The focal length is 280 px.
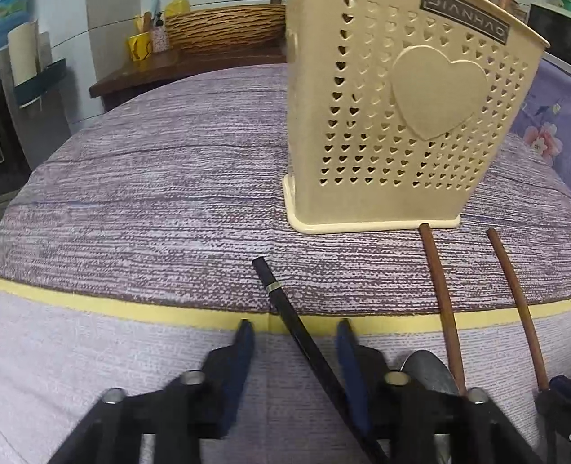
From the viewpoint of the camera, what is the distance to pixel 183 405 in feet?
0.202

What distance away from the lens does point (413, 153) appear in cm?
13.3

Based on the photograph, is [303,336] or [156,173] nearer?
[303,336]

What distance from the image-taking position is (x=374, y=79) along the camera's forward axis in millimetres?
100

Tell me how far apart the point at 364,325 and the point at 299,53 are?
0.425ft

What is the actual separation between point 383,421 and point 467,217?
19.2cm

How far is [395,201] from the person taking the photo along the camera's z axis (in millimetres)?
160

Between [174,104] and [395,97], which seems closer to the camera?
[395,97]

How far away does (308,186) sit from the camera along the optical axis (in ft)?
0.487

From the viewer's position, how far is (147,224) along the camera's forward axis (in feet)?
0.572

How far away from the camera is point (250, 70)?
44.8 centimetres

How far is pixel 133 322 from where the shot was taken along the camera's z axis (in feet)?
0.412

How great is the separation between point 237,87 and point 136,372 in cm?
38.8

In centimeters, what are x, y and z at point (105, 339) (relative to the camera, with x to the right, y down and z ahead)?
(-9.8, 5.5, 11.7)

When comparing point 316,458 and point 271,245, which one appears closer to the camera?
point 316,458

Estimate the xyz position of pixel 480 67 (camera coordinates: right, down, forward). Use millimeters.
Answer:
(91, -82, 89)

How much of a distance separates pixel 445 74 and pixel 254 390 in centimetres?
16.7
